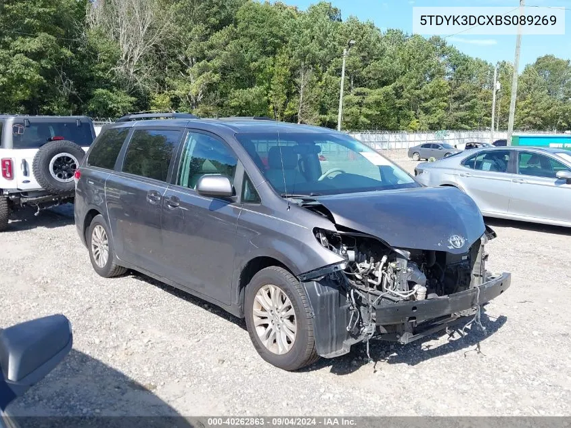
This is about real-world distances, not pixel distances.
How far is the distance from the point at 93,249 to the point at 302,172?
10.5ft

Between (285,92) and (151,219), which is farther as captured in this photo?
(285,92)

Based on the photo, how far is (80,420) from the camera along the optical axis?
11.0ft

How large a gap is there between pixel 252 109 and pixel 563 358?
48232mm

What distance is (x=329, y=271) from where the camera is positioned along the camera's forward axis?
3.55m

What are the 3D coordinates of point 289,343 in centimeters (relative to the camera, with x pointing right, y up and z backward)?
(3, -98, -394)

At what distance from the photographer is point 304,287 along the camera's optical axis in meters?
3.72

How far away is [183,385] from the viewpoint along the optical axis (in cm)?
382

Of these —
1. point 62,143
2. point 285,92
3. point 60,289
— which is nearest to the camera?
point 60,289

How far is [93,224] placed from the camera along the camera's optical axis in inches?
248

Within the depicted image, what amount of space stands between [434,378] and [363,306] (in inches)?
34.1

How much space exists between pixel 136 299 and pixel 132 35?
4394 centimetres

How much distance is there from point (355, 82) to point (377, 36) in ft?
25.3

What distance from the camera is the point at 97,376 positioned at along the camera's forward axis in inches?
155

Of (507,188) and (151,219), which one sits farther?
(507,188)

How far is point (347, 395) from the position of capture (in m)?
3.70

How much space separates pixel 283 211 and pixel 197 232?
1025 millimetres

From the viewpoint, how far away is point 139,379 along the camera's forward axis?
3892 mm

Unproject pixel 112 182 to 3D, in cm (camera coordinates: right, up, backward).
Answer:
(-193, 35, -582)

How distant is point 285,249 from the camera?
3814 millimetres

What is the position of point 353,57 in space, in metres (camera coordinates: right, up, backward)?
(7.60, 17.47, -58.32)

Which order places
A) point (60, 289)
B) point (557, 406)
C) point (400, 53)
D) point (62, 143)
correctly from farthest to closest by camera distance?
1. point (400, 53)
2. point (62, 143)
3. point (60, 289)
4. point (557, 406)

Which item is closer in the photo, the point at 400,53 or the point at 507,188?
the point at 507,188
